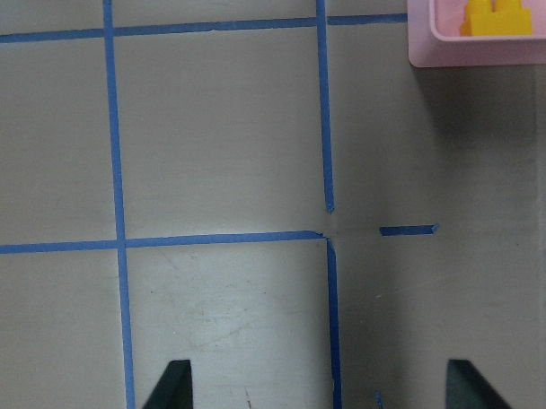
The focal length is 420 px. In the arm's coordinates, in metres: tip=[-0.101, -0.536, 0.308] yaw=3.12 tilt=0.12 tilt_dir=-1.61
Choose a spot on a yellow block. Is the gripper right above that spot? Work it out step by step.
Yellow block: pixel (509, 20)
Where the gripper would land: (302, 267)
Offset right in the image ≈ 0.223 m
Offset up in the image ≈ 0.263 m
Image right, in the arm's axes = (cos(yaw), sin(yaw)) = (cos(3.12), sin(3.12)) = (-1.000, 0.022)
Image up, in the arm's axes = (-sin(yaw), cos(yaw)) = (-0.022, -1.000)
Move = offset right × image right + offset up × image up = 0.223 × (-1.000, 0.022) + 0.263 × (-0.022, -1.000) = (-0.229, -0.258) m
Goal = tip + move = (-0.101, -0.536) + (-0.229, -0.258) = (-0.330, -0.794) m
Length of the move = √((-0.229)² + (-0.258)²) = 0.345 m
Lined up (within 0.02 m)? 0.345 ≥ 0.02, so no
